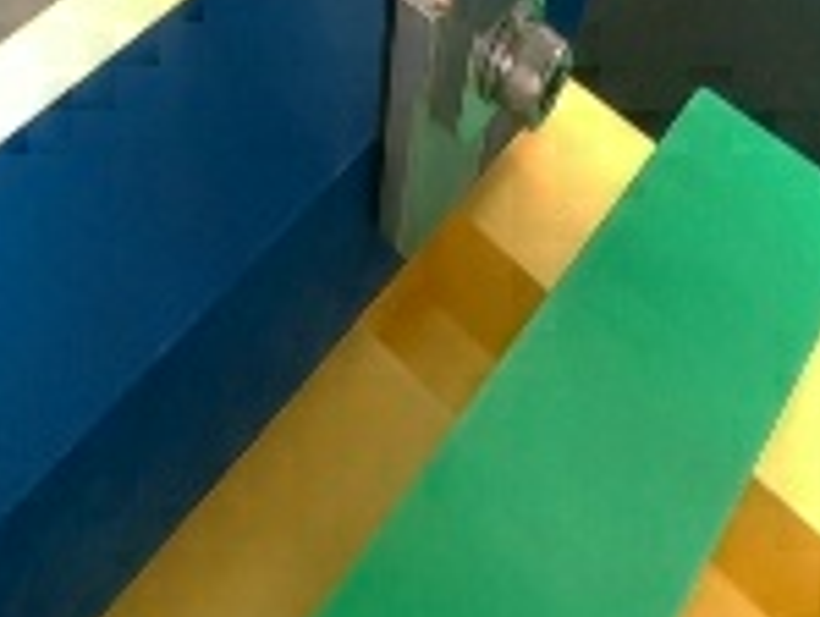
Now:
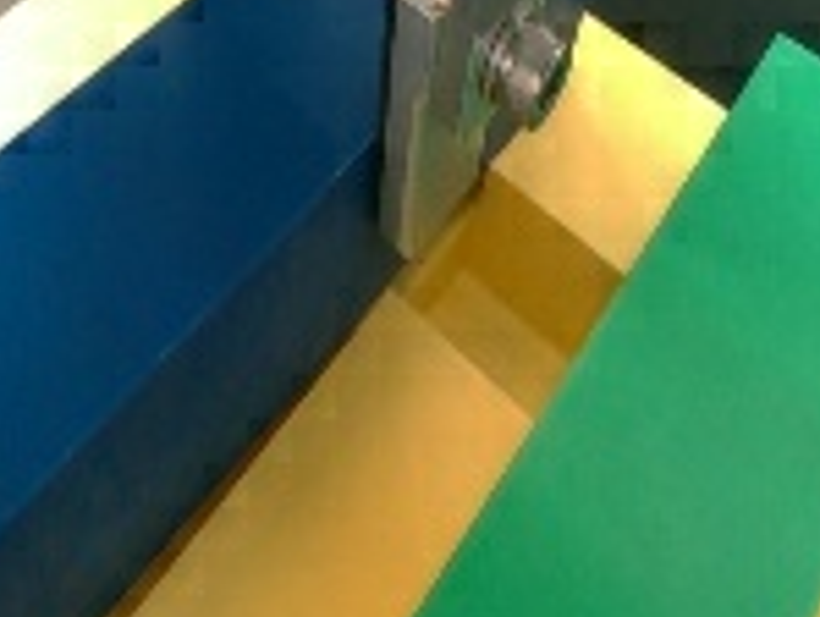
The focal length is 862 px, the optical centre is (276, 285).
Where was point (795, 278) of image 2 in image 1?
[694, 307]
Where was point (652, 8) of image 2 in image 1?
[616, 46]
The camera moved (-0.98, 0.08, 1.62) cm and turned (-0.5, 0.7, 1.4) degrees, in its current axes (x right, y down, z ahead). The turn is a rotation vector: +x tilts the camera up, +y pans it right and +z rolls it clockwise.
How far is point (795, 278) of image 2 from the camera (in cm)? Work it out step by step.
Same point in image 1: (694, 307)
Lens distortion: small
Corrected for the turn = (694, 307) rotated by (0.5, -0.7, -1.4) degrees = (681, 289)
Disparity in x = 681 - 795 = -114 px
Pixels from centre = 681 - 276 = 405 px
Depth = (focal length * move right - pixels from centre * move ahead) / disparity = (862 * (-0.98) - 405 * 1.62) / (-114) = (-844.76 - 656.1) / (-114) = -1500.86 / (-114) = 13.2 cm
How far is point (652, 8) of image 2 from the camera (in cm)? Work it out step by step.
Same point in image 1: (616, 46)
Lens distortion: small, but non-square pixels can throw off triangulation
Depth by eye: about 25.7 cm
